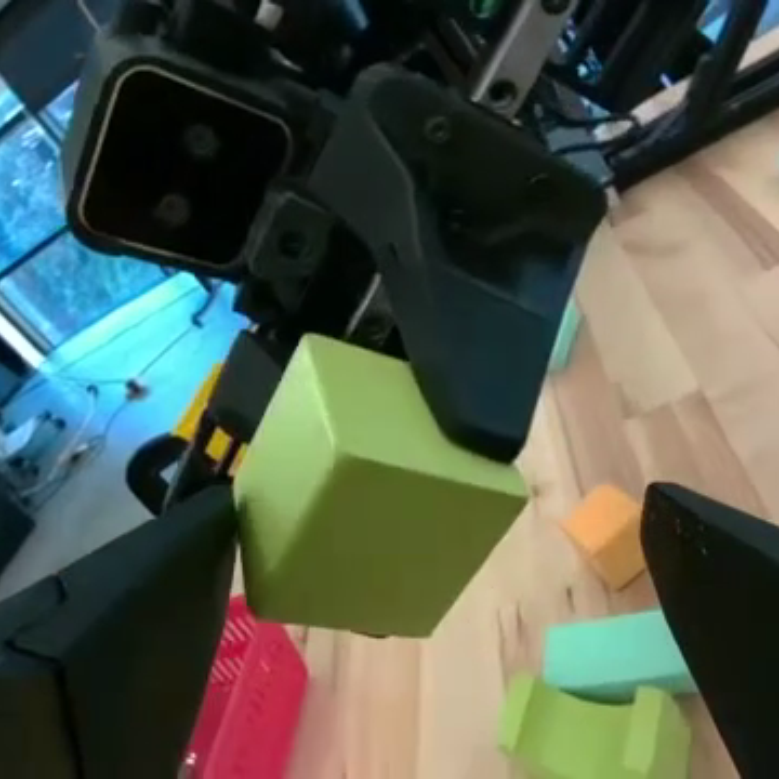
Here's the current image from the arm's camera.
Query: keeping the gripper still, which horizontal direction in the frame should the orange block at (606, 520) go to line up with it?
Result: Left.
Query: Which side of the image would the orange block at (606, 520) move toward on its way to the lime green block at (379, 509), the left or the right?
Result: Left.
